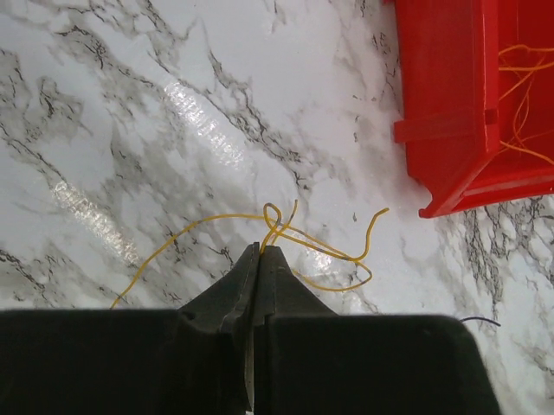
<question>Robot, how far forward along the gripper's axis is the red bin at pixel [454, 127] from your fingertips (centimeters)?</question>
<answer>6.4 cm.</answer>
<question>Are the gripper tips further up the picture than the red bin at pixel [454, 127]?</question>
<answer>No.</answer>
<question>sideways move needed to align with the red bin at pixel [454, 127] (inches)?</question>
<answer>Right: 3.8 in.</answer>
